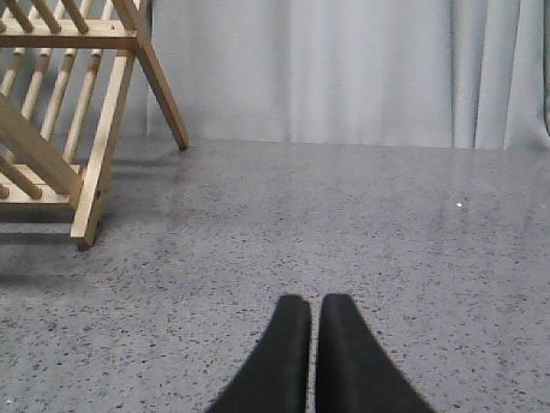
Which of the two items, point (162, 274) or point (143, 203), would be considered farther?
point (143, 203)

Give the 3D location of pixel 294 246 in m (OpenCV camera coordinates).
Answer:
(0.015, 0.029, 0.432)

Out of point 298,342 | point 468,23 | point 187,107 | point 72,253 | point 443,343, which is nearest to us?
point 298,342

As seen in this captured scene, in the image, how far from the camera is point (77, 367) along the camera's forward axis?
0.306 meters

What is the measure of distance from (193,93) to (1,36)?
0.822 feet

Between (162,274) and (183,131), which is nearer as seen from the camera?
(162,274)

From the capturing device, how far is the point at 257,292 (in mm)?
371

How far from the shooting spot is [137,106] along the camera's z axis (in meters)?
0.730

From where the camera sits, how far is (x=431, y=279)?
382 millimetres

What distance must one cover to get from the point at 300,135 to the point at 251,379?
26.01 inches

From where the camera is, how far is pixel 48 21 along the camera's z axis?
1.578 ft

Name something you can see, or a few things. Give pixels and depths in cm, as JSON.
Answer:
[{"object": "wooden slatted dish rack", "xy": [34, 61], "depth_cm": 55.9}, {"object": "grey speckled countertop", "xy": [412, 241], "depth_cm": 43.7}]

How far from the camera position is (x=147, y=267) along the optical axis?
0.408 metres

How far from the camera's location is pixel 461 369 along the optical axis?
0.961 feet

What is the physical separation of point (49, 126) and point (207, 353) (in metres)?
0.270

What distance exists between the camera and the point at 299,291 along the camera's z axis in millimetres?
371

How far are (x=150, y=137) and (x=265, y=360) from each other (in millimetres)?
685

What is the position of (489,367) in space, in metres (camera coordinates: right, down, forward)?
(0.106, 0.080, 0.293)
